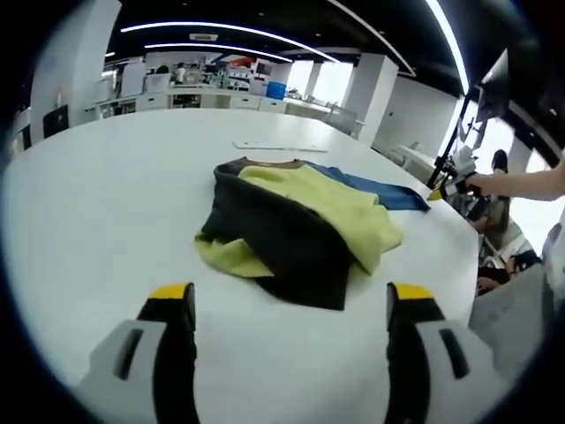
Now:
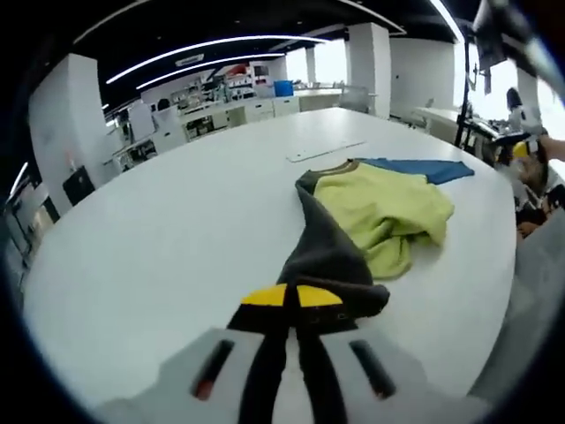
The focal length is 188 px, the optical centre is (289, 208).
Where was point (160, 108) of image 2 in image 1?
[157, 73]
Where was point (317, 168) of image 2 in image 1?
[256, 158]
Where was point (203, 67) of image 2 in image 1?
[213, 48]
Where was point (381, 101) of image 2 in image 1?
[367, 131]
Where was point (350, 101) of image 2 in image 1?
[336, 122]
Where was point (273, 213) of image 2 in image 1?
[185, 186]
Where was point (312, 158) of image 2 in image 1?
[260, 149]
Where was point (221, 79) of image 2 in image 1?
[223, 66]
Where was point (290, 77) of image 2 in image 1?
[288, 84]
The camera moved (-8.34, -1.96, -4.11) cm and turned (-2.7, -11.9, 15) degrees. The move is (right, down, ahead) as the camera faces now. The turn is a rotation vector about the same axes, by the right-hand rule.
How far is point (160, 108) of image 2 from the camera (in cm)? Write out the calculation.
Match in image 1: (157, 73)
Lens distortion: too large to triangulate
Estimated depth ~ 405.9 cm
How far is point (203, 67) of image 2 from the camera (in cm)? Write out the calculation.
Match in image 1: (213, 48)
Lens distortion: too large to triangulate
Estimated depth ~ 459.5 cm
